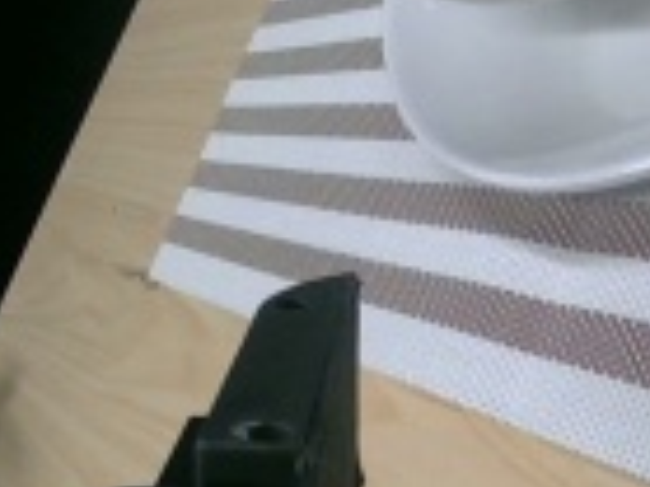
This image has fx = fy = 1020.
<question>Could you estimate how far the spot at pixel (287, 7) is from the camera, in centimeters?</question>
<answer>About 39 centimeters</answer>
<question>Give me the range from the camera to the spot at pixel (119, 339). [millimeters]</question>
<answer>About 396 millimeters</answer>
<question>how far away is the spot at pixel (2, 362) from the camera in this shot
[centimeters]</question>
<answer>About 52 centimeters</answer>
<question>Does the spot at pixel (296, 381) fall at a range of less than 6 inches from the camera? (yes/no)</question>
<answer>Yes</answer>
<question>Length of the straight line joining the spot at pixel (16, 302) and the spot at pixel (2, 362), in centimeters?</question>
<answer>About 4 centimeters</answer>
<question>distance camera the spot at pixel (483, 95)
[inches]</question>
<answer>About 9 inches</answer>
